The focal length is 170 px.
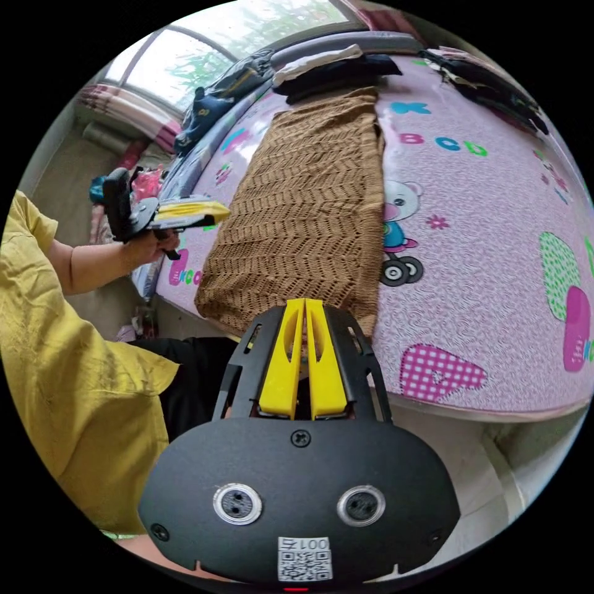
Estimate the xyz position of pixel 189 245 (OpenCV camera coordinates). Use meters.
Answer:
(-0.473, -0.241, 0.642)

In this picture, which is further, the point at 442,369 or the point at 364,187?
the point at 364,187

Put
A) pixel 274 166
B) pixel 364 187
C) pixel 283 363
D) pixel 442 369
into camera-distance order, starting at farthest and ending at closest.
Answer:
pixel 274 166
pixel 364 187
pixel 442 369
pixel 283 363

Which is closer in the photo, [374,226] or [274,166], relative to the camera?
[374,226]

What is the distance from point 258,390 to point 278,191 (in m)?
0.443

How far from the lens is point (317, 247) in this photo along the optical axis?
31.3 cm

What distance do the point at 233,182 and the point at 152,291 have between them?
2.382ft

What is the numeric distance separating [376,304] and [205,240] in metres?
0.615

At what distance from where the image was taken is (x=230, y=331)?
397mm

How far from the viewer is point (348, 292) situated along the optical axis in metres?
0.273

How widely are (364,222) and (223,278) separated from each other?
0.347m

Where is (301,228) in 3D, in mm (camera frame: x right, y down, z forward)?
(4, -146, 333)

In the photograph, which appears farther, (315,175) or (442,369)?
(315,175)

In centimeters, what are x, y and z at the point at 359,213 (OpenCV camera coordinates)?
(11.0, -16.1, 28.3)

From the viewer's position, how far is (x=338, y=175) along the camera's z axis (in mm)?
323

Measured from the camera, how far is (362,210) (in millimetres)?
279

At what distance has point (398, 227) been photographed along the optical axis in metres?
0.268

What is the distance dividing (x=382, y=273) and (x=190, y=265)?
2.175 ft

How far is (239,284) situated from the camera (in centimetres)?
37.9

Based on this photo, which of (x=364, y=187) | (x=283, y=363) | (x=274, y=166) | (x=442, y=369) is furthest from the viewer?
(x=274, y=166)

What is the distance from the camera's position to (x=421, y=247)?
24.5 cm

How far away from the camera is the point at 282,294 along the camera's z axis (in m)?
0.324
